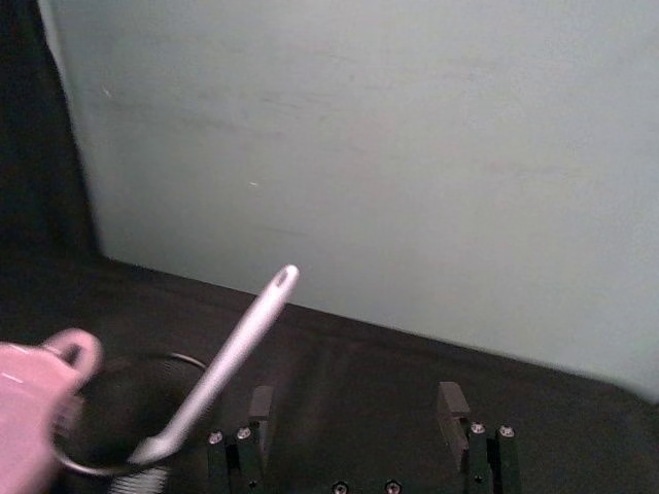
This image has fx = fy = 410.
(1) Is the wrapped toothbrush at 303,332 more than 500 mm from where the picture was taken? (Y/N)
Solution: This photo doesn't show any wrapped toothbrush.
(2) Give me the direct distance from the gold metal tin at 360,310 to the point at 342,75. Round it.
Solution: I can't find the gold metal tin in this picture.
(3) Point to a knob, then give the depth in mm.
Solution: I don't see the knob anywhere in the frame.
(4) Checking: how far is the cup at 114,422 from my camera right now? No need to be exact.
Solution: Roughly 263 mm.
